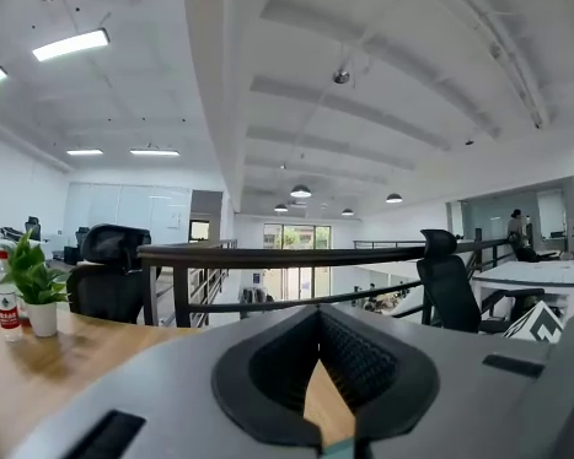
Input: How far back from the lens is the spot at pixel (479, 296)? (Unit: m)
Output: ~0.9 m
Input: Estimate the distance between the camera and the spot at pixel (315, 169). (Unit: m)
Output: ~6.1 m
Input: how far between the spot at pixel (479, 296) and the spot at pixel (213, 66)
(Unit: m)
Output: ~2.6 m
